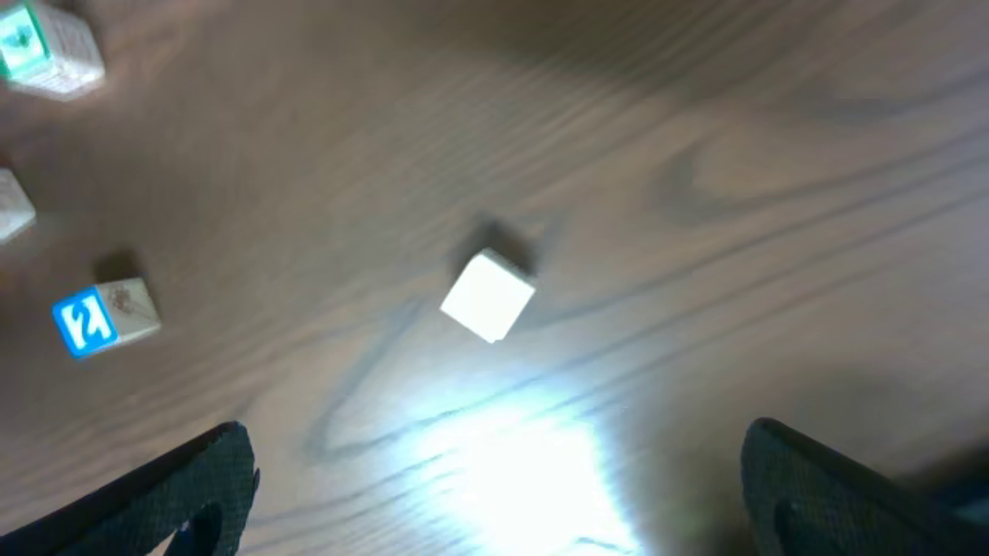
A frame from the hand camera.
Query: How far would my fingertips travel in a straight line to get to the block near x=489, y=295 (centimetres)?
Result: Roughly 13.6 centimeters.
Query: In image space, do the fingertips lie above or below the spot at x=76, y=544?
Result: Above.
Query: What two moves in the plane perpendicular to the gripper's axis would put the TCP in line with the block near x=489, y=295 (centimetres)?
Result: Left: 0.1 centimeters, then down: 3.2 centimeters.
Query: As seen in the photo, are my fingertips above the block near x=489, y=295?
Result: No.
